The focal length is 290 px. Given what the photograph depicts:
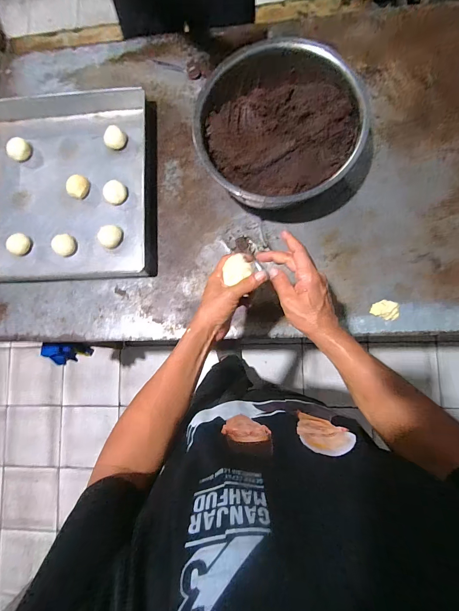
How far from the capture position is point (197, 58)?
2.716 feet

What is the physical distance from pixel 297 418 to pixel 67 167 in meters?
0.842

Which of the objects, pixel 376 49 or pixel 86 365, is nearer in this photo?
pixel 376 49

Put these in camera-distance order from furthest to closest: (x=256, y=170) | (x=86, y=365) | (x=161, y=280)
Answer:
(x=86, y=365), (x=161, y=280), (x=256, y=170)

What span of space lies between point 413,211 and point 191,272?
1.709 ft

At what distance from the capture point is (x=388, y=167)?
72.4cm

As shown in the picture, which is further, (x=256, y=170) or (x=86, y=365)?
(x=86, y=365)

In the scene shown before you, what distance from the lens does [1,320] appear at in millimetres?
726

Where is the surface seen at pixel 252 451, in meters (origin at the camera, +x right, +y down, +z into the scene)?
(0.024, 0.153, 0.291)

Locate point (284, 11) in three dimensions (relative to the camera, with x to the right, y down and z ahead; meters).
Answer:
(0.298, -1.594, 1.795)

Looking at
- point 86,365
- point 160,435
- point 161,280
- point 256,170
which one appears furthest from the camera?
point 86,365

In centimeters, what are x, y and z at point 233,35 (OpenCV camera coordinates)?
(0.8, -69.5, 84.2)

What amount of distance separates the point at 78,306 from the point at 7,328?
0.628 feet

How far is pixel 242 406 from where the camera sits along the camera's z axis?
0.390m

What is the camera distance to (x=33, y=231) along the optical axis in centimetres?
76.3

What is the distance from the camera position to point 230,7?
2.778 feet

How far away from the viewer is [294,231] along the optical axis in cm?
72.1

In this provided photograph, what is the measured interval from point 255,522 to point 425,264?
2.233ft

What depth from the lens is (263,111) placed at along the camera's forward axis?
2.236ft

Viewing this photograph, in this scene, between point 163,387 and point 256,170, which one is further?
point 256,170

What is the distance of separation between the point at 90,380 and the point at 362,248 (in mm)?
1324

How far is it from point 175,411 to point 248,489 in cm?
19.3

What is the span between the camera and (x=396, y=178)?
71.4 centimetres
